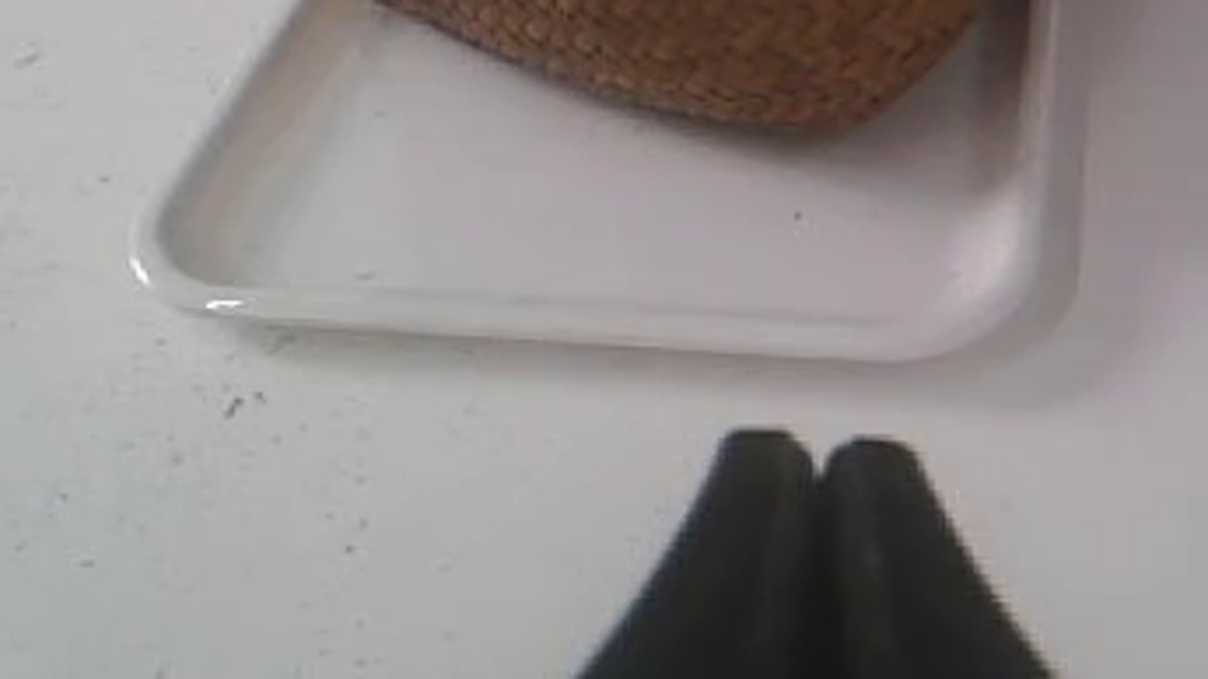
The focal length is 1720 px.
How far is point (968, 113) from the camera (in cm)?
40.3
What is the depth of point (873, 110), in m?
0.39
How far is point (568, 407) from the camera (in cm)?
34.0
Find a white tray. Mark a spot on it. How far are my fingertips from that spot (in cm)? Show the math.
Where the fingertips would meet: at (811, 566), depth ~ 12.0 cm
White tray: at (390, 180), depth ~ 39.9 cm
Ahead = object depth - fingertip depth = 39.9 - 12.0 = 27.9 cm
Right of the fingertips ~ -9.8 cm
Down from the fingertips ~ -1.5 cm
Total distance = sqrt(ahead**2 + right**2 + down**2) = sqrt(27.9**2 + (-9.8)**2 + (-1.5)**2) = 29.6 cm
